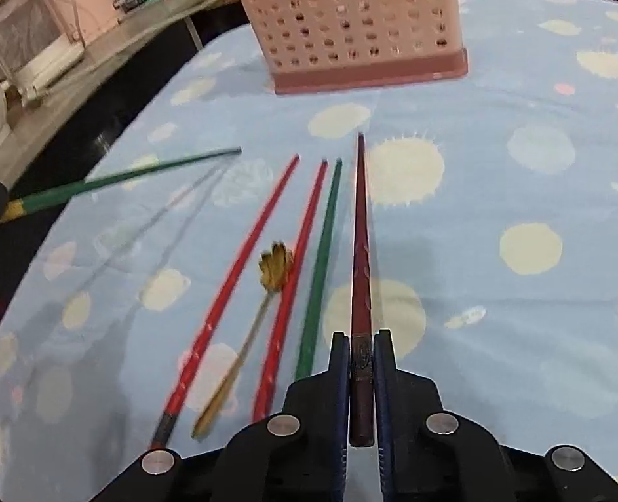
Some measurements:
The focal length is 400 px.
What's the z-distance of the pink perforated plastic utensil basket at [353, 9] from the camera?
About 280 millimeters
How much extra distance from the camera does the surface at [141, 116] have compared with the gold flower-headed spoon at [272, 268]?
About 230 millimeters
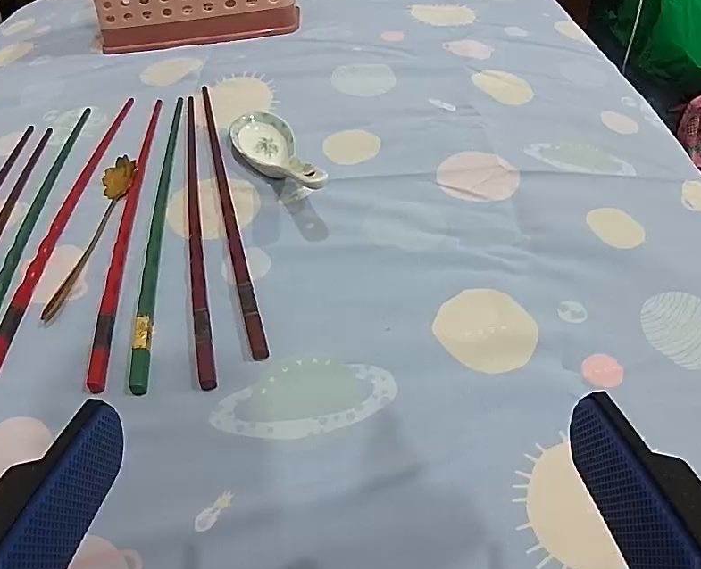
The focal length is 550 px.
What's the z-distance of the white ceramic spoon at [271, 152] from the camera?
About 325 millimeters
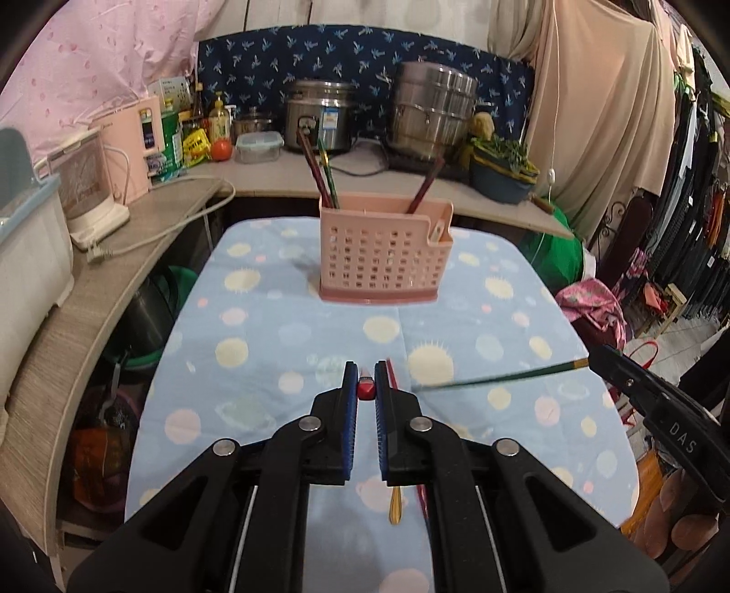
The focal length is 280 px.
What's the z-distance of the gold-tipped utensil at [396, 502] from the camera?
About 218 millimeters
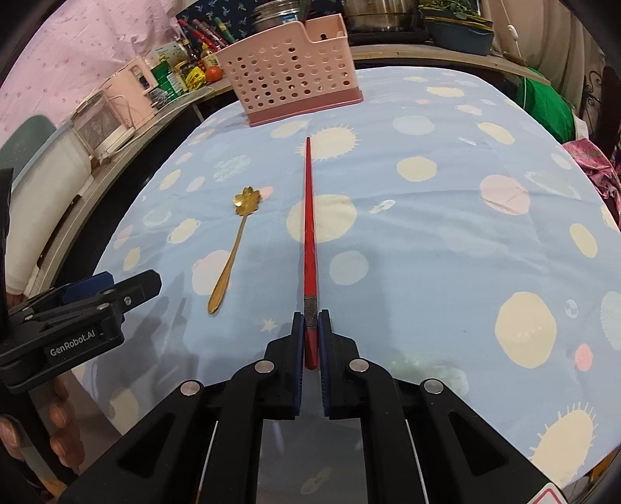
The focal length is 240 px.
What's the z-distance of the pink perforated utensil basket at [291, 74] from the camera?
About 256 millimeters
